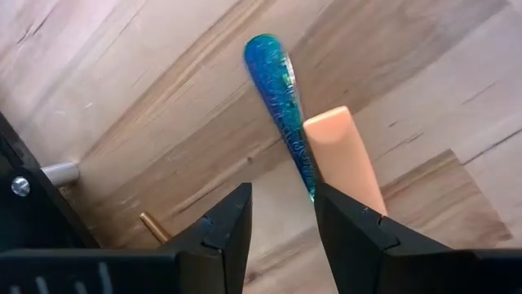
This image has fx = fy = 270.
- Suppose a haze effect is added that grows stronger toward the top of the picture; which of the salmon handle at (342, 155) or the teal-blue handle at (277, 90) looks hazier?
= the teal-blue handle
- Pushed sideways the short way to the frame's border, which border does the salmon handle at (342, 155) hit, left or right?
= right
